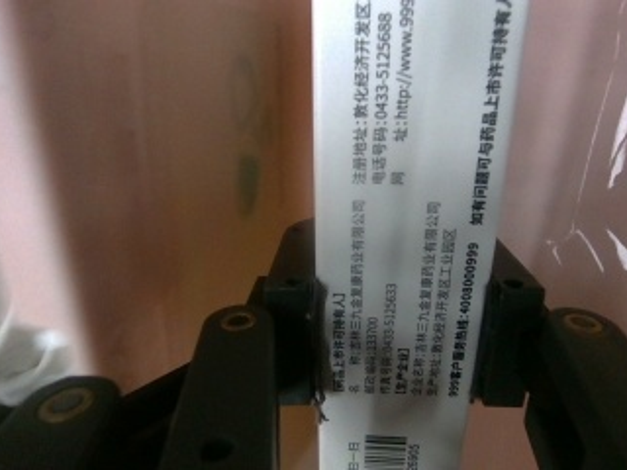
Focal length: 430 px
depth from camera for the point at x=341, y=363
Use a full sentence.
The range from the camera to the point at x=341, y=363 is 8.2 centimetres.
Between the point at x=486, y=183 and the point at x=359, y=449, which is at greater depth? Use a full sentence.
Of the two, the point at x=486, y=183 and the point at x=359, y=449, the farther is the point at x=359, y=449.
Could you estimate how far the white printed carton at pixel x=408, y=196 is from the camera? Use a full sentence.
In this image, the depth of the white printed carton at pixel x=408, y=196 is roughly 6.9 centimetres.
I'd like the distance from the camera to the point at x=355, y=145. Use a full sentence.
The point at x=355, y=145 lies at roughly 6.7 centimetres from the camera.
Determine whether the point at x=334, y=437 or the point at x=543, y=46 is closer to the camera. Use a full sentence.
Comparing the point at x=334, y=437 and the point at x=543, y=46, the smaller distance from the camera belongs to the point at x=334, y=437.
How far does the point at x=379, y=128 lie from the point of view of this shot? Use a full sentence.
The point at x=379, y=128 has a depth from the camera of 6.6 centimetres.
